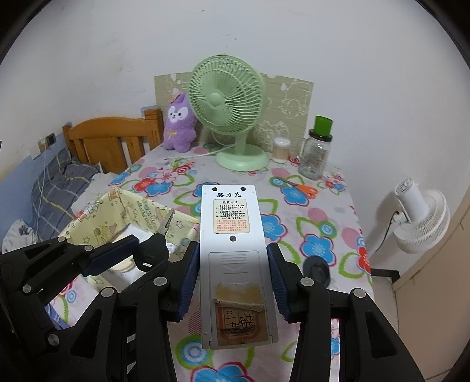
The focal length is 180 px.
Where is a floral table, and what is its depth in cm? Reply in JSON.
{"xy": [317, 214], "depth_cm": 40.1}
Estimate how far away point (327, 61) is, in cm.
39.2
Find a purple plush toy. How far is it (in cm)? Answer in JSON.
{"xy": [179, 123], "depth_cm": 57.2}
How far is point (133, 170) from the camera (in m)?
0.530
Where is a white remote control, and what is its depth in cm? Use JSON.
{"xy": [235, 250], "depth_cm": 11.5}
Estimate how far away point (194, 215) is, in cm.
38.5
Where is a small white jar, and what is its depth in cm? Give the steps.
Pixel: (281, 150)
Endpoints: (278, 163), (283, 137)
Span in pixels = sqrt((283 - 278)^2 + (163 - 137)^2) = 26 px
Actual span ≈ 8.8 cm
Depth = focal length * actual span / span in pixels = 180 * 8.8 / 26 = 60.9 cm
